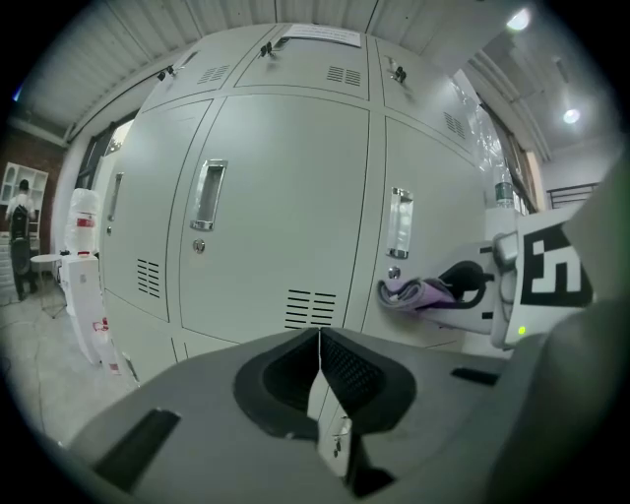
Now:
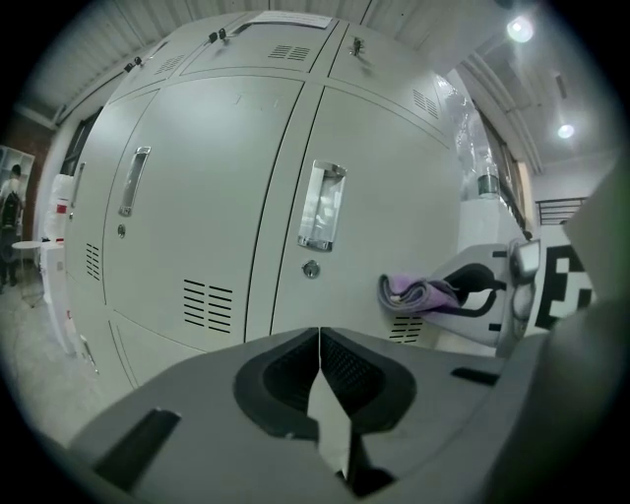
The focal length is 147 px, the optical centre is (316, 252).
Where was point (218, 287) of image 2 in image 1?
[323, 293]
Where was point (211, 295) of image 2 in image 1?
[315, 301]
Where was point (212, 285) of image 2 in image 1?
[317, 292]
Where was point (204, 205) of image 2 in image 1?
[307, 222]
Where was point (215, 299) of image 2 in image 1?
[319, 304]
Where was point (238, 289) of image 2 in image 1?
[341, 293]
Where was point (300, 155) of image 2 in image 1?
[382, 181]
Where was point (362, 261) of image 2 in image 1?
[426, 263]
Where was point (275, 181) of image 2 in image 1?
[366, 203]
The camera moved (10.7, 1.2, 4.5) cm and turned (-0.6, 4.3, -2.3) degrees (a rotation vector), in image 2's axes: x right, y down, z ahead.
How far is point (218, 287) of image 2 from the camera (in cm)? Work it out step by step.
In image 1: (323, 293)
Lens distortion: too large to triangulate
Estimated depth ~ 15.3 cm
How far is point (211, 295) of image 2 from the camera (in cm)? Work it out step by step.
In image 1: (315, 301)
Lens distortion: too large to triangulate
Estimated depth ~ 15.1 cm
